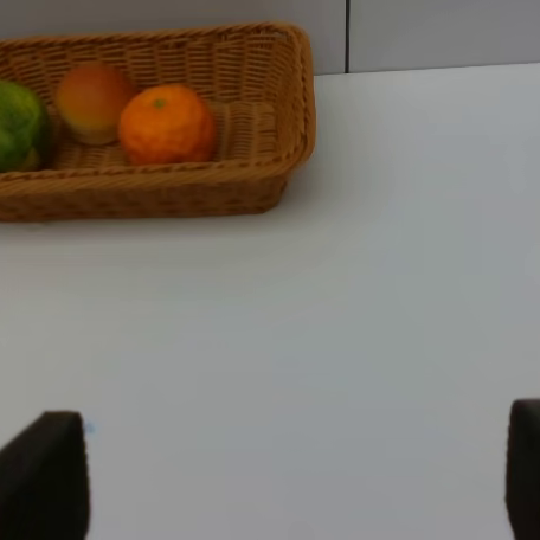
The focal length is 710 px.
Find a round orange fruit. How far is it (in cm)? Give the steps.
Location: (168, 126)
Edges: (120, 124), (214, 124)
Size in the image = 214 - 120 = 94 px
Actual size ≈ 7.2 cm
Distance from the camera = focal length · actual size / size in the image = 710 · 7.2 / 94 = 54.4 cm
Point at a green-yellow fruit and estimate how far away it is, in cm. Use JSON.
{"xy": [10, 124], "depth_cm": 54.0}
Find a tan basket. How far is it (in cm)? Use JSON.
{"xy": [252, 69], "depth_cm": 62.5}
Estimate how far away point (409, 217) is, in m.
0.54
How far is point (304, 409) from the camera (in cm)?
42.9
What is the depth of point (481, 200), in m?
0.54
